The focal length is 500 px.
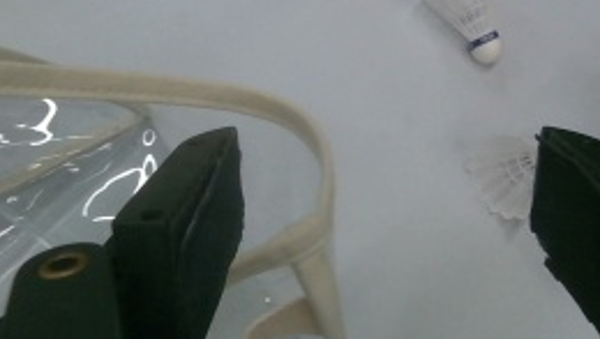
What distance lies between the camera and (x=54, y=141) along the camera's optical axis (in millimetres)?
318

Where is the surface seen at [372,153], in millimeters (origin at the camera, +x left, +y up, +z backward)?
(-54, 12, -363)

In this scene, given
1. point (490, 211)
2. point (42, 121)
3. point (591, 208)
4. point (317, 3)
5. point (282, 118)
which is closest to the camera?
point (591, 208)

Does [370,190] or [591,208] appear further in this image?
[370,190]

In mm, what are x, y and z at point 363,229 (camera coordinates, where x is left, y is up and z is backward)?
(-44, -40, -343)

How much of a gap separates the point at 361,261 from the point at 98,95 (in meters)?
0.212

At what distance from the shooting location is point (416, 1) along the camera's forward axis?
42.0 cm

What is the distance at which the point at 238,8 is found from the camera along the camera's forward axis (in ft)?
1.249

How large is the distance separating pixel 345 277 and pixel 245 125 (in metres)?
0.123

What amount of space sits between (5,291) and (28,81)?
170 mm

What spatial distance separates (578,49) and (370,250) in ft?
0.940

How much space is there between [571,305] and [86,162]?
34.4 centimetres

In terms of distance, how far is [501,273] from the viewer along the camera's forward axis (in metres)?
0.352

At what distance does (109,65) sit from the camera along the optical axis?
0.344 metres

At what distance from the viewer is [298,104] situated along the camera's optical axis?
1.195ft

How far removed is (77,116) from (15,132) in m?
0.035

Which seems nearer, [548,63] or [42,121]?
[42,121]

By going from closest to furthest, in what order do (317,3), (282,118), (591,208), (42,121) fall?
(591,208) < (282,118) < (42,121) < (317,3)

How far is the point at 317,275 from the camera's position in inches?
5.95

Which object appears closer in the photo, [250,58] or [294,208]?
[294,208]

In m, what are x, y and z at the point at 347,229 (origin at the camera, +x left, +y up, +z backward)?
(-0.033, -0.040, -0.340)

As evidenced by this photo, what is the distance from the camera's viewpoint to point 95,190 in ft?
1.035

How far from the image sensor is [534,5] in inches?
17.59
